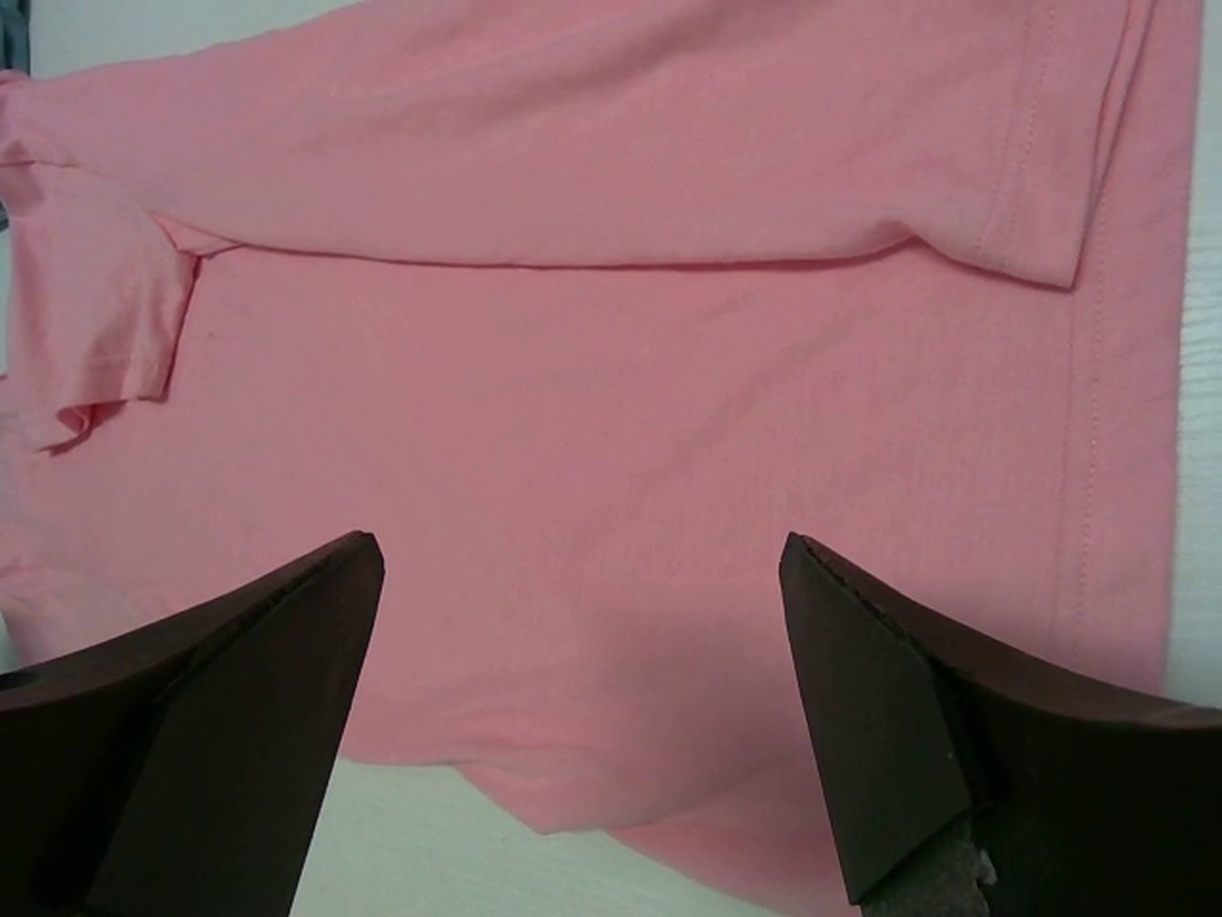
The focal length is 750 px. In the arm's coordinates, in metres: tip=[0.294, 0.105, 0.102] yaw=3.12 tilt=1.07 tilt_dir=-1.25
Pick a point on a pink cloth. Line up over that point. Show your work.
Pink cloth: at (881, 329)
Where the gripper would land: (746, 548)
Offset right in the picture ≈ 0.041 m
Offset up in the picture ≈ 0.062 m
Picture right, in the arm's axes = (cos(yaw), sin(yaw)) = (cos(3.12), sin(3.12)) = (-1.000, 0.022)
Picture up, in the arm's axes = (-sin(yaw), cos(yaw)) = (-0.022, -1.000)
Move = offset right × picture right + offset up × picture up = 0.041 × (-1.000, 0.022) + 0.062 × (-0.022, -1.000) = (-0.042, -0.061) m
New position = tip + move = (0.294, 0.105) + (-0.042, -0.061) = (0.252, 0.044) m
Length of the move = √((-0.042)² + (-0.061)²) = 0.074 m
Lined up before the move (within 0.02 m)? 0.074 ≥ 0.02, so no
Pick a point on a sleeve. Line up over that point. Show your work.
Sleeve: at (440, 132)
Where the gripper would land: (746, 548)
Offset right in the picture ≈ -0.127 m
Offset up in the picture ≈ 0.164 m
Picture right, in the arm's axes = (cos(yaw), sin(yaw)) = (cos(3.12), sin(3.12)) = (-1.000, 0.022)
Picture up, in the arm's axes = (-sin(yaw), cos(yaw)) = (-0.022, -1.000)
Move = offset right × picture right + offset up × picture up = -0.127 × (-1.000, 0.022) + 0.164 × (-0.022, -1.000) = (0.123, -0.167) m
New position = tip + move = (0.294, 0.105) + (0.123, -0.167) = (0.417, -0.062) m
Length of the move = √(0.123² + (-0.167)²) = 0.207 m
Lined up before the move (within 0.02 m)? 0.207 ≥ 0.02, so no
